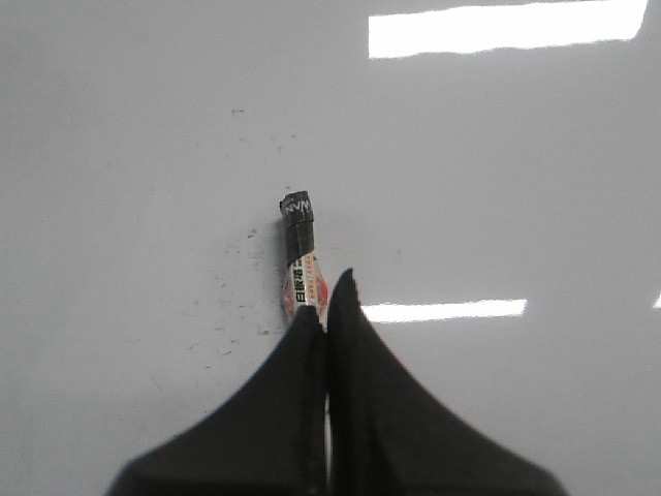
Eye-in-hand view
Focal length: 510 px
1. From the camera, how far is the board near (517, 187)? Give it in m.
Approximately 0.357 m.
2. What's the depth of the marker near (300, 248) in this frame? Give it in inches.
Approximately 12.6 in.
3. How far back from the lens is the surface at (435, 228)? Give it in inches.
Approximately 13.8 in.
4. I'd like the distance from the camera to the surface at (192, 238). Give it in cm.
Approximately 34.6 cm.
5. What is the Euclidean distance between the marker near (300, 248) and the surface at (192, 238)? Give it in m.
Approximately 0.079 m.
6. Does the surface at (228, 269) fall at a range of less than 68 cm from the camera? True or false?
True.
